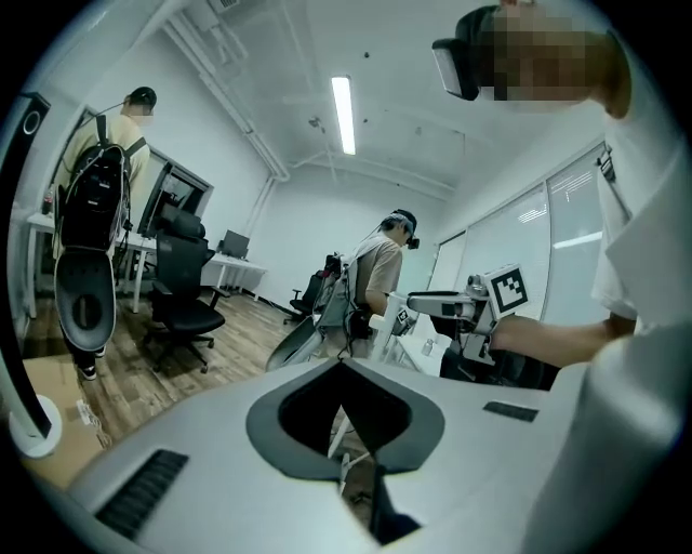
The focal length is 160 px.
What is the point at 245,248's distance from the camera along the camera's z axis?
3193 millimetres

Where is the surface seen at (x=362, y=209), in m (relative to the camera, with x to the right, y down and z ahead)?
(0.348, -1.497, 3.378)

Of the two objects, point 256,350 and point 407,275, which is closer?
point 256,350

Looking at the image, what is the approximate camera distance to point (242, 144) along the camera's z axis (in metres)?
2.19

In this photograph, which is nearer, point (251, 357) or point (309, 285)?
point (251, 357)

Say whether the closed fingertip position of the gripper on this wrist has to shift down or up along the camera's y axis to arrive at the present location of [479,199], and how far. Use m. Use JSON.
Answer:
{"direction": "up", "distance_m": 1.182}

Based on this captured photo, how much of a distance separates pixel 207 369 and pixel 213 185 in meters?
2.77

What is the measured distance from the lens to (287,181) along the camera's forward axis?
3576 millimetres

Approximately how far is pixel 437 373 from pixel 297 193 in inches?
162.44

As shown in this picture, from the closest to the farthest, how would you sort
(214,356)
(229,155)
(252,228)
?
(214,356), (229,155), (252,228)

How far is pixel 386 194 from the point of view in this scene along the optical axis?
334.4 cm

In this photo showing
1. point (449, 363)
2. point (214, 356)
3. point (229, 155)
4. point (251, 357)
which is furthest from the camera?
point (229, 155)

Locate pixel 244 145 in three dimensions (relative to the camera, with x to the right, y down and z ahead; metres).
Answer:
(-1.890, -2.471, 2.246)

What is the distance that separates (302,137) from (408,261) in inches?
136.15

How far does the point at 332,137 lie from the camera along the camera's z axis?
2.66 meters

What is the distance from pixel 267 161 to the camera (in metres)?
2.82

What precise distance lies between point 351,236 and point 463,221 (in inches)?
82.62

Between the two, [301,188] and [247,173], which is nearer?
[247,173]

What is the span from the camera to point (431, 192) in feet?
10.08

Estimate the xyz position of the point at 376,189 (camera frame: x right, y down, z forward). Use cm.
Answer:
(67.4, -198.3, 337.0)

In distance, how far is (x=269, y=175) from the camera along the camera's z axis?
328.6 centimetres

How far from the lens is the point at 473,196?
2011 millimetres

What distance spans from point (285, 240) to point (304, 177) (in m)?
1.63

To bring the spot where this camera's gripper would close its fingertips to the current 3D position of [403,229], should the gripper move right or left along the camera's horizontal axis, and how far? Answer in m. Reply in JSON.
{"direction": "right", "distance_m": 0.334}

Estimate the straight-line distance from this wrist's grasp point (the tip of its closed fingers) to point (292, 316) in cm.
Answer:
354.7

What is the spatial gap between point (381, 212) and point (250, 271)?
3285mm

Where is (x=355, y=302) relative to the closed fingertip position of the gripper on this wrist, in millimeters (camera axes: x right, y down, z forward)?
(35, 69, 707)
